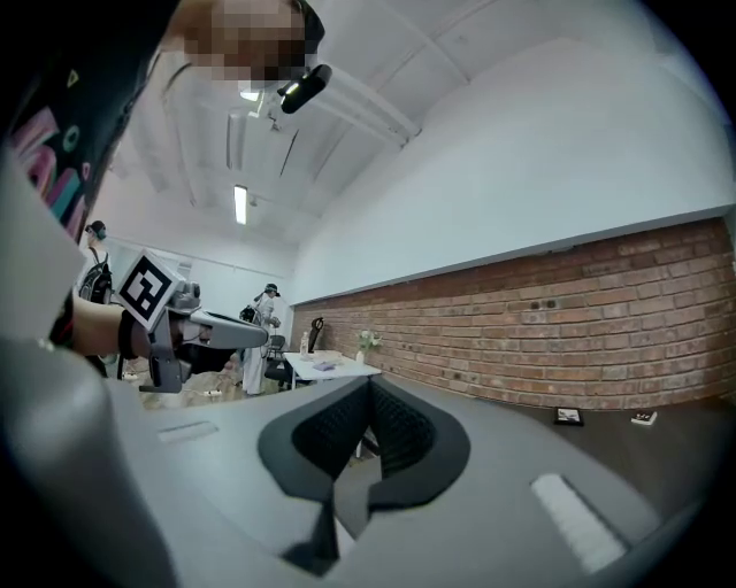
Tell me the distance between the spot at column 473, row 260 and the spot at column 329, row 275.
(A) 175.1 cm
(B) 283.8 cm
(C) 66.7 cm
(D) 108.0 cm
A
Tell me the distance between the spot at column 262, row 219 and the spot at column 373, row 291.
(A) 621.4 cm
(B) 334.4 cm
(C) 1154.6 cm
B
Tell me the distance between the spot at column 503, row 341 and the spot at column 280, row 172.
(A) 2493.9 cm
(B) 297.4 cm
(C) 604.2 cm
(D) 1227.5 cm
B
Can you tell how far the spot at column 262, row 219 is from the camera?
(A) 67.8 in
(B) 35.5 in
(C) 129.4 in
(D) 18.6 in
C
